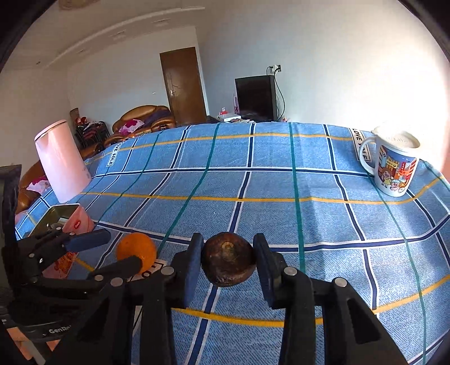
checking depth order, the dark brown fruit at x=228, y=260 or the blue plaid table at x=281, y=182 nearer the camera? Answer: The dark brown fruit.
